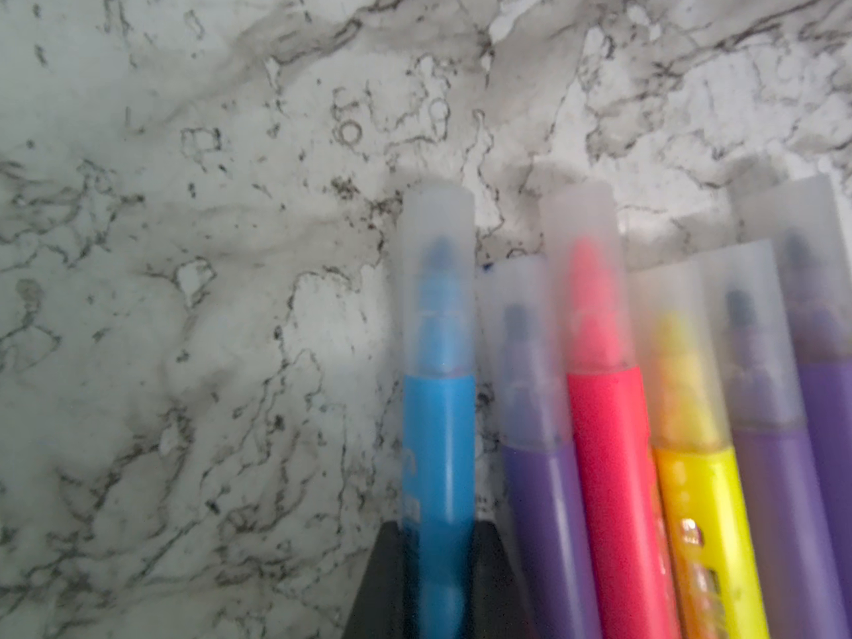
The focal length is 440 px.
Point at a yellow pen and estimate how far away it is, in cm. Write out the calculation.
Pixel: (706, 520)
Opposite edges: (660, 485), (736, 470)
Apparent size = √((736 − 660)² + (485 − 470)²) = 77 px
Actual size ≈ 1.5 cm
Depth = focal length × actual size / apparent size = 440 × 1.5 / 77 = 8.6 cm
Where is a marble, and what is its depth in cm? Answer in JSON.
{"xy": [137, 95], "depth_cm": 9.7}
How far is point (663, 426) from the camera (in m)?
0.093
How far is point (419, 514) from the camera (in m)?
0.088
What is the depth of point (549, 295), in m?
0.097
